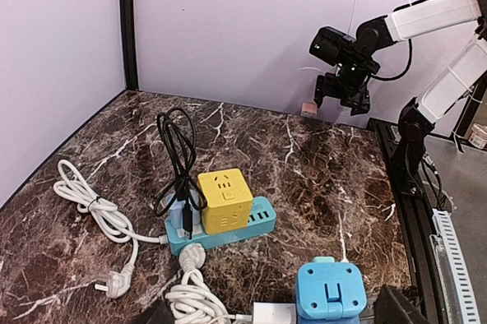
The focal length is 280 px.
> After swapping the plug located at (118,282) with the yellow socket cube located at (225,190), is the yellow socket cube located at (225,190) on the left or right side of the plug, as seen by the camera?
left
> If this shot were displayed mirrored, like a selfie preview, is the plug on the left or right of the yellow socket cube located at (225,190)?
right
